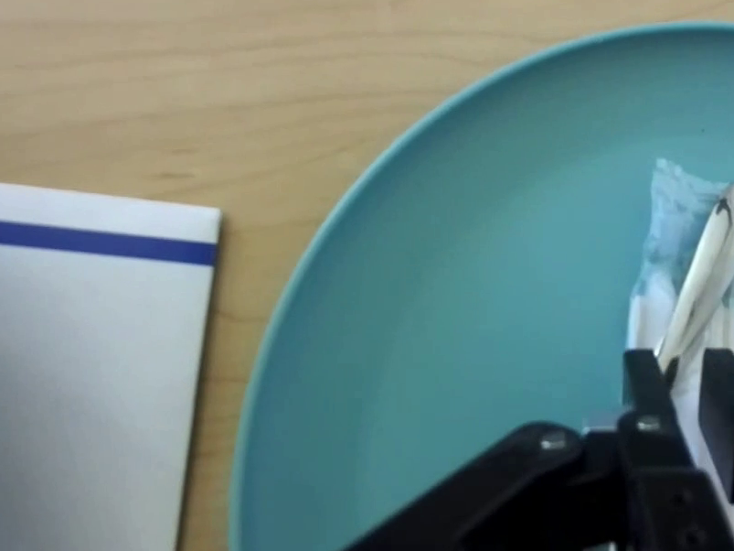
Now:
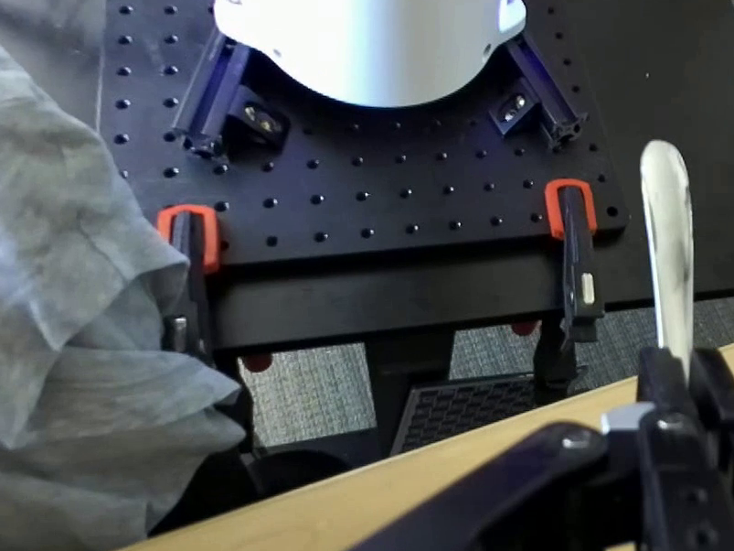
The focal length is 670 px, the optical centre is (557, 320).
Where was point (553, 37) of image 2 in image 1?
out of view
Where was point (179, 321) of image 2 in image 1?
out of view
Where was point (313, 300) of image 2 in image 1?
out of view
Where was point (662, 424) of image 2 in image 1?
on the gripper
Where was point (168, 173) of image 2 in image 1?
out of view
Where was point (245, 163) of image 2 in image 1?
out of view
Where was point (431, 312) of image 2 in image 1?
out of view
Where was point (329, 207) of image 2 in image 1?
out of view
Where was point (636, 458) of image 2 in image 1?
on the gripper
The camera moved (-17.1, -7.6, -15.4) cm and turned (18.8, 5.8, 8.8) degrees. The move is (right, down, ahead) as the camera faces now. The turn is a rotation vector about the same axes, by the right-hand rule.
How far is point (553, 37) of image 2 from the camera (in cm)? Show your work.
Match in image 1: out of view, so can't triangulate
Depth ≈ 48.7 cm
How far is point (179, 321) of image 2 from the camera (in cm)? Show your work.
Match in image 1: out of view, so can't triangulate
Depth ≈ 32.5 cm
